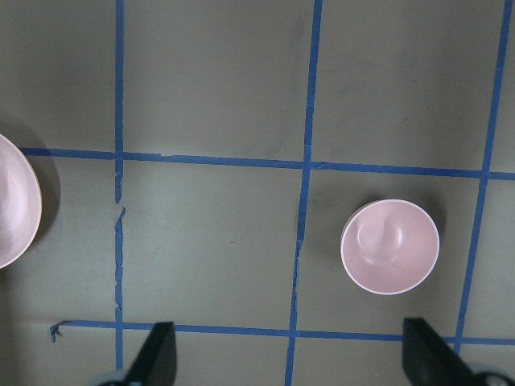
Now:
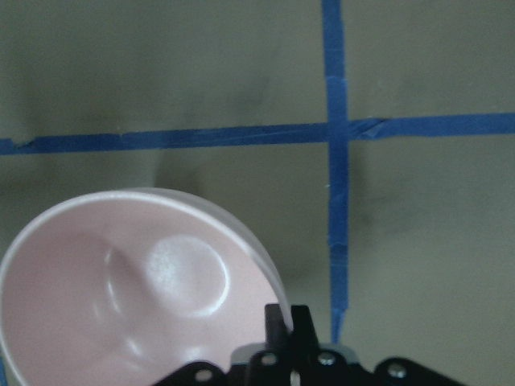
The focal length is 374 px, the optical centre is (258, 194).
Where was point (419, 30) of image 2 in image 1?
[337, 133]
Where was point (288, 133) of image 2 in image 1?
[287, 164]
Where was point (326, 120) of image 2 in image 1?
[302, 160]
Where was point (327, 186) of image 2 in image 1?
[301, 186]
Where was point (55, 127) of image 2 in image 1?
[185, 151]
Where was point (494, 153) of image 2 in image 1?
[361, 179]
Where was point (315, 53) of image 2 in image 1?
[301, 135]
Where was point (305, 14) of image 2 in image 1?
[298, 121]
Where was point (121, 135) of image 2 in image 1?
[216, 158]
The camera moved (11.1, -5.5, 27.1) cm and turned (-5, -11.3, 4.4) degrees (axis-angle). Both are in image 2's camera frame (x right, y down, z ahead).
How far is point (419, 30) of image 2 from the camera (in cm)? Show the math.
Same point in image 1: (337, 133)
Lens distortion: small
With the camera's turn undone = (337, 133) rotated by (5, 11.3, -4.4) degrees = (414, 84)
Parallax in y = 84 − 30 = 54 px
Pixels from centre = 84 − 194 = -110 px
Depth = (focal length × move down − pixels from centre × move ahead) / parallax = (374 × (-5.5) − (-110) × 27.1) / 54 = (-2057 − (-2981)) / 54 = 924 / 54 = 17.1 cm
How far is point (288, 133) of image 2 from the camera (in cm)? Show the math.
Same point in image 1: (287, 164)
Lens distortion: small
With the camera's turn undone = (287, 164) rotated by (5, 11.3, -4.4) degrees = (360, 124)
Parallax in x = 360 − 288 = 72 px
Pixels from centre = 360 − 258 = 102 px
Depth = (focal length × move right − pixels from centre × move ahead) / parallax = (374 × 11.1 − 102 × 27.1) / 72 = (4151.4 − 2764.2) / 72 = 1387.2 / 72 = 19.3 cm
